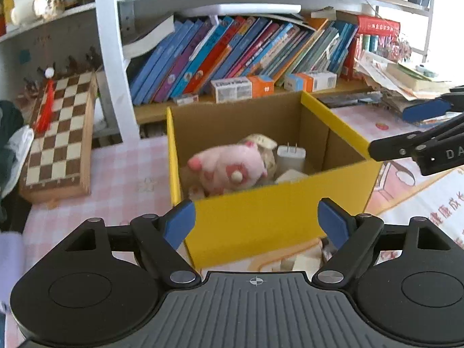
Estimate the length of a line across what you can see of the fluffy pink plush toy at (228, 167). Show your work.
Real span ≈ 8.6 cm
Edges: (198, 174), (262, 161)
Span in pixels = √((262 − 198)² + (174 − 161)²) = 65 px
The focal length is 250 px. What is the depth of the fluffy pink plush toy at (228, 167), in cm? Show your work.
Depth = focal length × real span ÷ span in pixels = 250 × 8.6 ÷ 65 = 33.1 cm
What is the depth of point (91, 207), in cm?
33.4
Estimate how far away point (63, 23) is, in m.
0.522
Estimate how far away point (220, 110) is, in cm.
40.1
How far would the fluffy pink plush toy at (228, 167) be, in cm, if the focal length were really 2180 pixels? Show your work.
Depth = focal length × real span ÷ span in pixels = 2180 × 8.6 ÷ 65 = 288.4 cm
